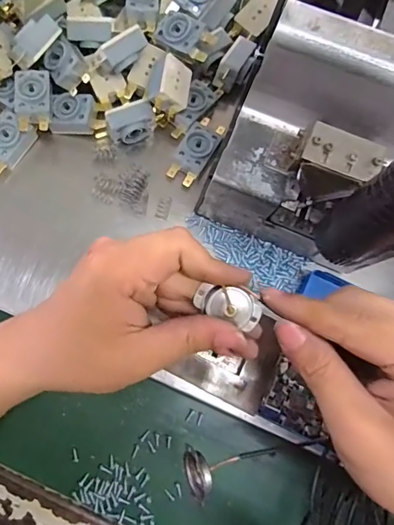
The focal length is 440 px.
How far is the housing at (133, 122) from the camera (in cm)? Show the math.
Edges: (107, 131), (155, 116)
True span ≈ 4.0 cm
Apparent span = √((155 − 107)² + (131 − 116)²) = 50 px
Depth = focal length × true span ÷ apparent span = 440 × 4.0 ÷ 50 = 35.2 cm
